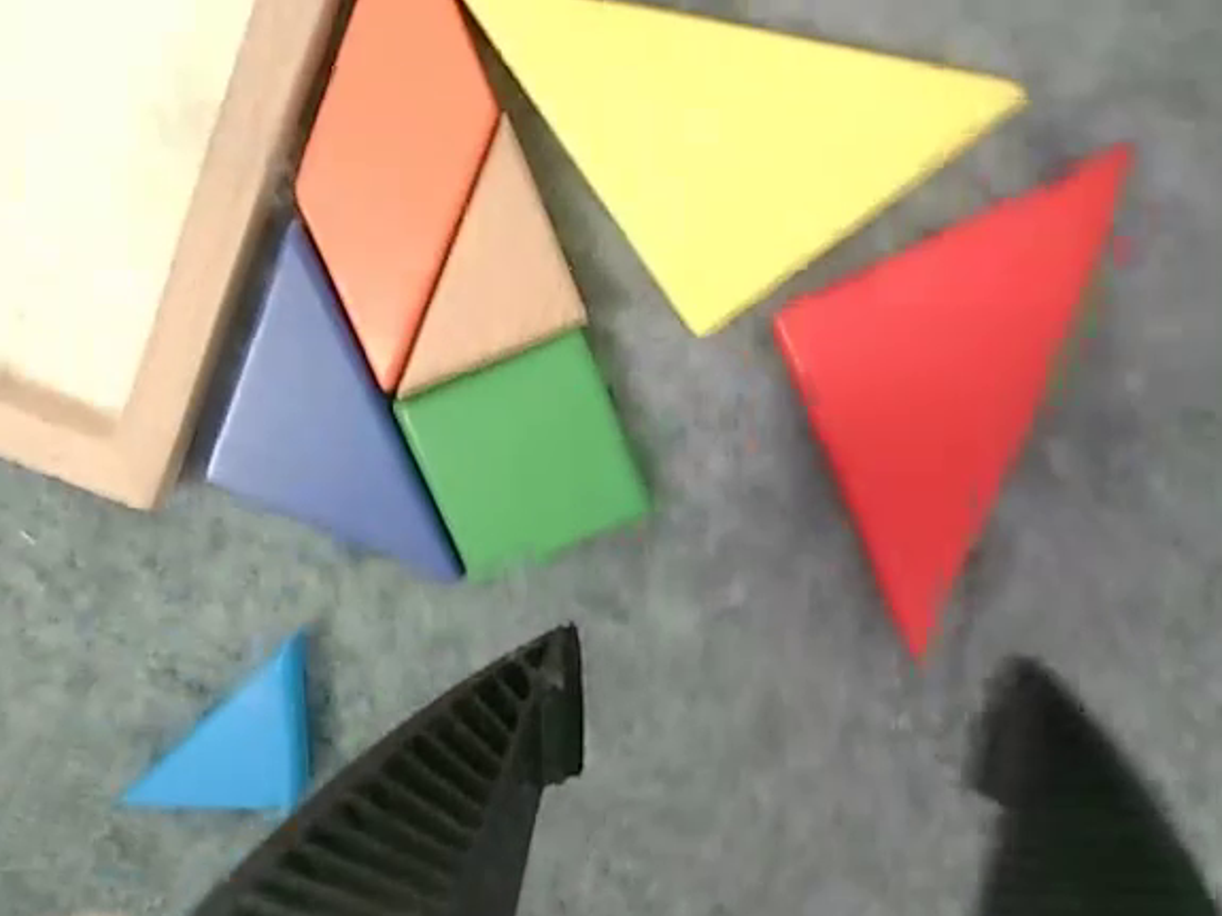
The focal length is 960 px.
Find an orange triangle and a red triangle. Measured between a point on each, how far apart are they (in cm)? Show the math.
Orange triangle: pixel (506, 294), depth ≈ 16.5 cm
Red triangle: pixel (919, 358), depth ≈ 17.7 cm
Offset across the image ≈ 7.5 cm
Depth offset = 17.7 - 16.5 = 1.2 cm
Total distance = √(offset across the image² + depth offset²) = √(7.5² + 1.2²) = 7.6 cm
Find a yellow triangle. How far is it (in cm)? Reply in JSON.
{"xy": [738, 147], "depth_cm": 16.7}
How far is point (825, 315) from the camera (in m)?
0.174
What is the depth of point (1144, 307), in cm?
18.0
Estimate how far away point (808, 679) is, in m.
0.194
